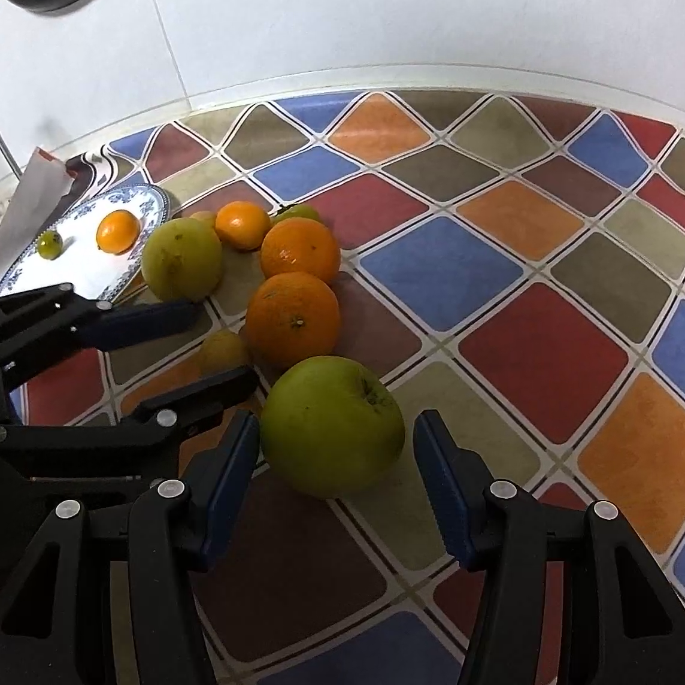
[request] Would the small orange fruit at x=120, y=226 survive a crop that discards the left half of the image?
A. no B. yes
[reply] A
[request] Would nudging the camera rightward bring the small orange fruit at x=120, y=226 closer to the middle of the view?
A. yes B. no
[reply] B
